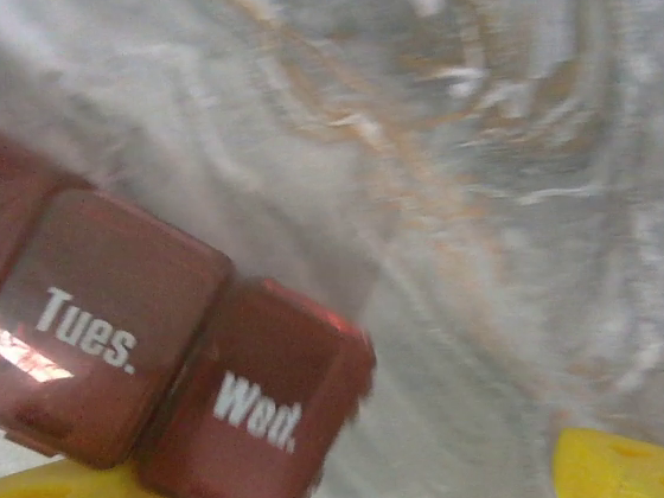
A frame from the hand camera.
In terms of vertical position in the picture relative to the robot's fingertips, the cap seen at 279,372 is further up.
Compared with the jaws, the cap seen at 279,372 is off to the left.
